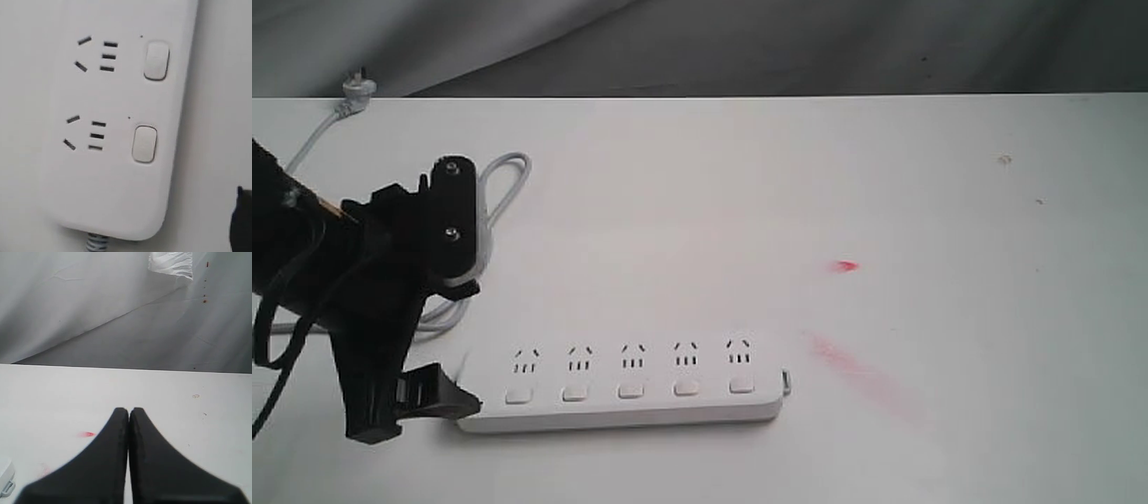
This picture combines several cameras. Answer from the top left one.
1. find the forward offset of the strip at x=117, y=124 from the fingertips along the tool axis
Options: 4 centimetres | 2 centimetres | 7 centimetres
7 centimetres
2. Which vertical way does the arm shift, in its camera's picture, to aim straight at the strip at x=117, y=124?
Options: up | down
up
